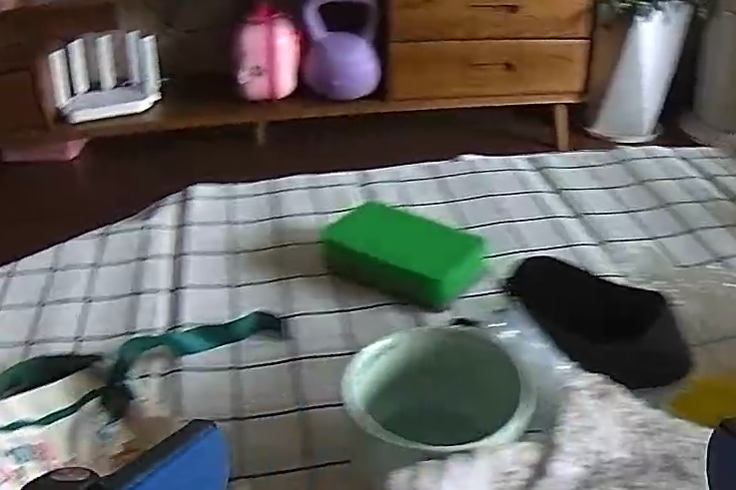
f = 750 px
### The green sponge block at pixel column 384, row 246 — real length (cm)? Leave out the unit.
11.6

